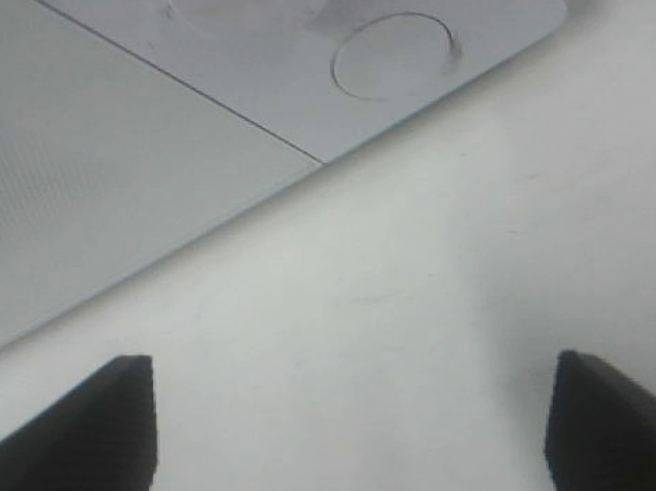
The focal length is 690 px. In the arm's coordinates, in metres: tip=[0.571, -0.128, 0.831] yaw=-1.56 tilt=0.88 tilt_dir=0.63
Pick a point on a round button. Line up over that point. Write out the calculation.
Round button: pixel (392, 53)
Going straight down, the gripper lands at: (536, 421)
Error right in the image ≈ -0.019 m
Error up in the image ≈ 0.101 m
Image right, in the arm's axes = (cos(yaw), sin(yaw)) = (cos(-1.56), sin(-1.56)) = (0.011, -1.000)
Image up, in the arm's axes = (-sin(yaw), cos(yaw)) = (1.000, 0.011)
Move = error right × image right + error up × image up = -0.019 × (0.011, -1.000) + 0.101 × (1.000, 0.011) = (0.101, 0.020) m
Target = tip + move = (0.571, -0.128) + (0.101, 0.020) = (0.672, -0.108) m
Length of the move = √(0.101² + 0.020²) = 0.103 m
Lined up before the move (within 0.02 m)? 0.103 ≥ 0.02, so no
